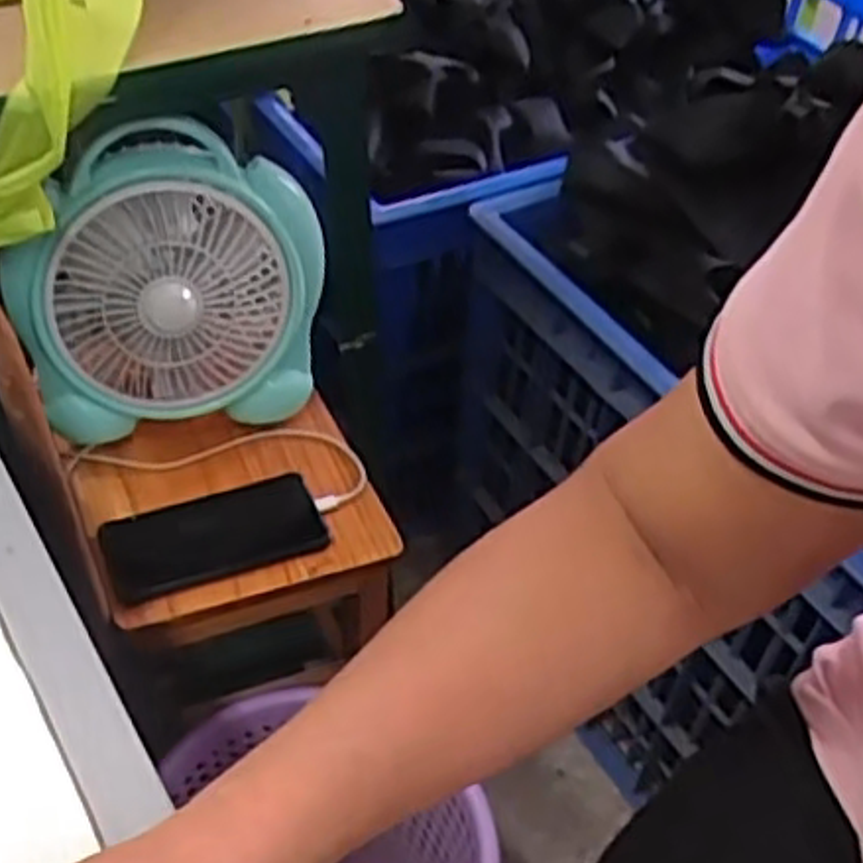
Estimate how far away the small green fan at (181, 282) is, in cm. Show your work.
Edge pixels: (0, 282), (325, 282)
Physical size ≈ 26.1 cm
Size in the image = 325 - 0 = 325 px
Focal length ≈ 1100 px
Depth = focal length × physical size / size in the image = 1100 × 26.1 / 325 = 88.3 cm
